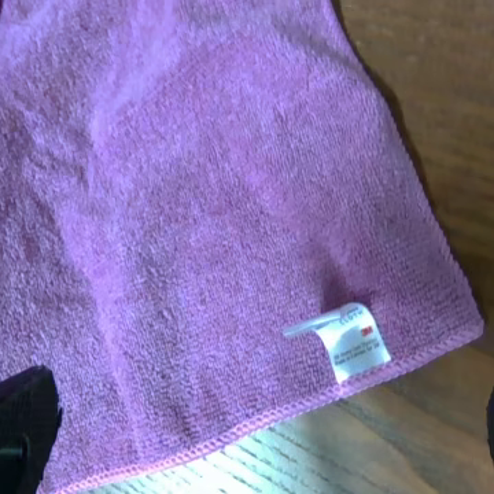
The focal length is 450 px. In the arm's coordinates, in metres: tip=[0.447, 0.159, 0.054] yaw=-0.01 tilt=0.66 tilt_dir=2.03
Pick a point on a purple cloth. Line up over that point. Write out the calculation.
Purple cloth: at (166, 201)
Going straight down, the gripper lands at: (329, 372)
Gap right in the picture ≈ -0.066 m
Gap up in the picture ≈ 0.065 m
Picture right, in the arm's axes = (cos(yaw), sin(yaw)) = (cos(-0.01), sin(-0.01)) = (1.000, -0.010)
Picture up, in the arm's axes = (-sin(yaw), cos(yaw)) = (0.010, 1.000)
Move = gap right * picture right + gap up * picture up = -0.066 * (1.000, -0.010) + 0.065 * (0.010, 1.000) = (-0.065, 0.066) m
Goal = tip + move = (0.447, 0.159) + (-0.065, 0.066) = (0.382, 0.225) m
Distance to move = sqrt((-0.065)^2 + 0.066^2) = 0.093 m
Lined up to begin with (within 0.02 m)? 0.093 >= 0.02, so no
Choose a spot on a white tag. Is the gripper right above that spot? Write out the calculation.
White tag: at (346, 328)
Going straight down, the gripper lands at: (329, 372)
Gap right in the picture ≈ 0.006 m
Gap up in the picture ≈ 0.015 m
Picture right, in the arm's axes = (cos(yaw), sin(yaw)) = (cos(-0.01), sin(-0.01)) = (1.000, -0.010)
Picture up, in the arm's axes = (-sin(yaw), cos(yaw)) = (0.010, 1.000)
Move = gap right * picture right + gap up * picture up = 0.006 * (1.000, -0.010) + 0.015 * (0.010, 1.000) = (0.006, 0.015) m
Goal = tip + move = (0.447, 0.159) + (0.006, 0.015) = (0.453, 0.174) m
Distance to move = sqrt(0.006^2 + 0.015^2) = 0.016 m
Lined up (within 0.02 m)? 0.016 < 0.02, so yes
